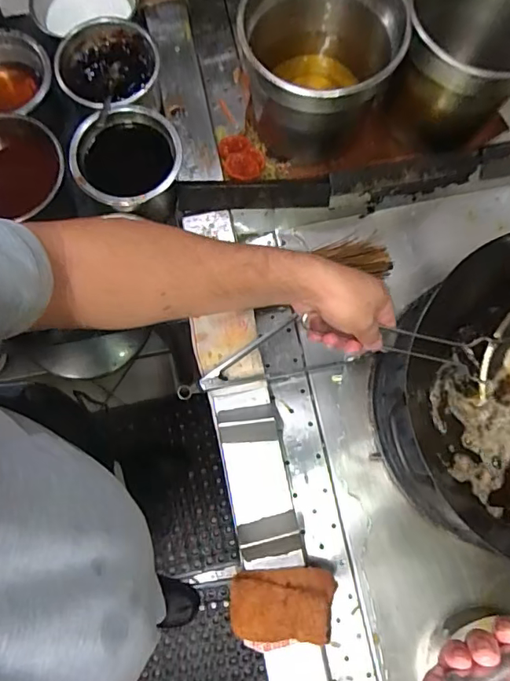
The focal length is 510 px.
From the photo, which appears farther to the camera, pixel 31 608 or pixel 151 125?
pixel 151 125

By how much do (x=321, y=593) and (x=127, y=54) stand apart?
83.9 cm

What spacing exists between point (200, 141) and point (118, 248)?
0.52m

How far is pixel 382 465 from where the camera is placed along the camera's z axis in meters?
0.78

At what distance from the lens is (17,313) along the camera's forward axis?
0.34 m

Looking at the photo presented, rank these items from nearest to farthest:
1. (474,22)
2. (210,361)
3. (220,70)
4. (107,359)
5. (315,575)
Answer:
(315,575) < (210,361) < (474,22) < (220,70) < (107,359)

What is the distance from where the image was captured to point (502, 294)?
2.405 ft

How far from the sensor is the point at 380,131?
0.88 m

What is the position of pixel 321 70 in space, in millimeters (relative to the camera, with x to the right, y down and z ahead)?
(112, -464, 903)

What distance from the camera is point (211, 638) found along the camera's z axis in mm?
1351

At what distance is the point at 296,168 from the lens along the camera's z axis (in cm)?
90.0

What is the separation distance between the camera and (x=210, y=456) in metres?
1.49

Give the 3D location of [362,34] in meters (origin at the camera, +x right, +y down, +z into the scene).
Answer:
(0.162, -0.465, 0.803)

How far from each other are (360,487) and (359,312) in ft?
1.24

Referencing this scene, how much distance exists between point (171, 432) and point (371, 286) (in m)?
1.10

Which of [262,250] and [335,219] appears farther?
[335,219]

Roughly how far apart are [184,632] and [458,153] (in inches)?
51.67

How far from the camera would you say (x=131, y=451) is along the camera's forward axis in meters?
1.47

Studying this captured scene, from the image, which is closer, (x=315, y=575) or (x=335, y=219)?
(x=315, y=575)

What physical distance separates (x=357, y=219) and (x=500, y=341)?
0.32m

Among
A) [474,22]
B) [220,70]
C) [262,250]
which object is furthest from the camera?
[220,70]

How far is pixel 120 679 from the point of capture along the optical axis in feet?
1.26

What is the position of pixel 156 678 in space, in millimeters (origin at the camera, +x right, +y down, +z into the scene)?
(-265, 912, 1330)
